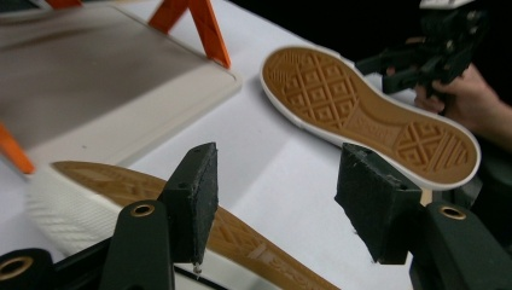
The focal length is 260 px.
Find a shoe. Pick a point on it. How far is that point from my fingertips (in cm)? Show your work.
Where the fingertips would meet: pixel (279, 160), depth ~ 11.2 cm
Shoe: pixel (320, 93), depth ~ 29.3 cm
Ahead = object depth - fingertip depth = 29.3 - 11.2 = 18.1 cm
Right of the fingertips ~ 6.3 cm
Down from the fingertips ~ -6.4 cm
Straight-line distance = sqrt(ahead**2 + right**2 + down**2) = sqrt(18.1**2 + 6.3**2 + (-6.4)**2) = 20.2 cm
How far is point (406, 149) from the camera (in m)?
0.259
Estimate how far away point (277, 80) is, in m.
0.314
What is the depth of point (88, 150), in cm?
20.6
